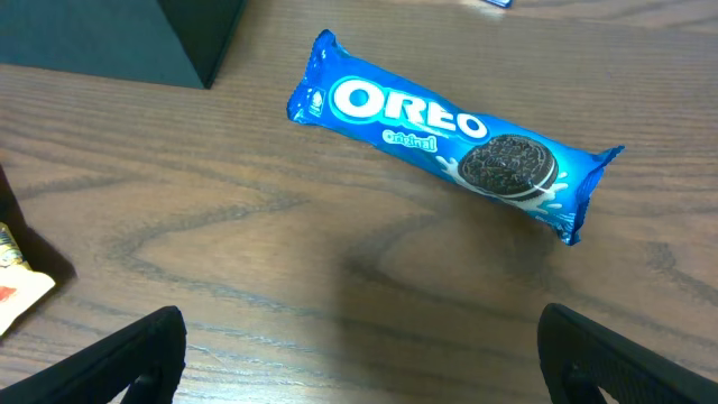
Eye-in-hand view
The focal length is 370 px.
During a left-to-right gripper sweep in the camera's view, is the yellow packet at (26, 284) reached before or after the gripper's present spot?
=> Before
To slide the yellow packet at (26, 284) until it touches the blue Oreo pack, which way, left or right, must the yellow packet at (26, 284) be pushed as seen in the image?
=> Right
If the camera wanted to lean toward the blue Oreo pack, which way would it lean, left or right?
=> Right
